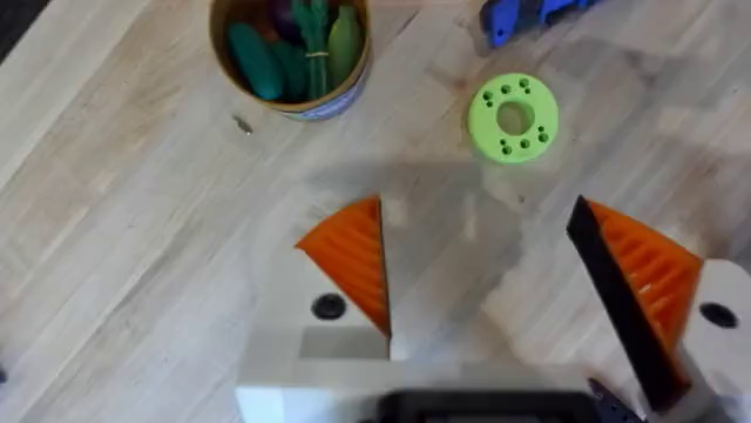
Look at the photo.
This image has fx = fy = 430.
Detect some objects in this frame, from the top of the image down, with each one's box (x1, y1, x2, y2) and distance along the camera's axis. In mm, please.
1. green toy vegetable: [292, 0, 331, 100], 381 mm
2. green toy vegetable: [329, 5, 363, 87], 381 mm
3. green toy vegetable: [228, 22, 285, 100], 372 mm
4. green toy vegetable: [270, 40, 307, 102], 400 mm
5. green plastic ring: [468, 73, 559, 163], 420 mm

